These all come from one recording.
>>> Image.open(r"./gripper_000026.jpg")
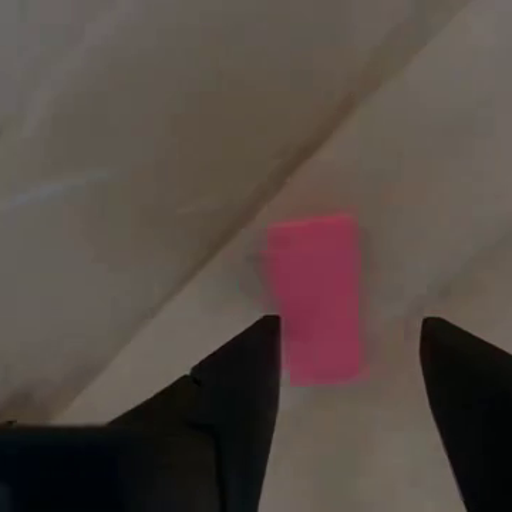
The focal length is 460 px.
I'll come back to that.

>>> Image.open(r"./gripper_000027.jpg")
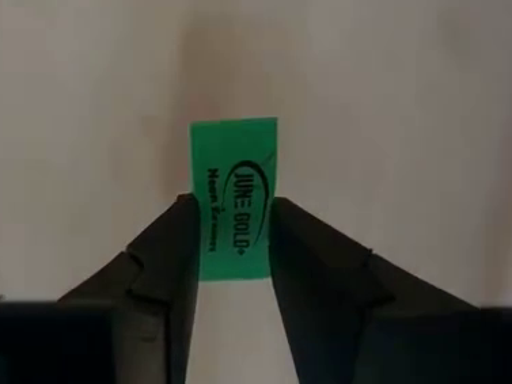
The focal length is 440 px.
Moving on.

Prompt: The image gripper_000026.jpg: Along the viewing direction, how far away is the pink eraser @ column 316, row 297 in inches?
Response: 4.5 inches

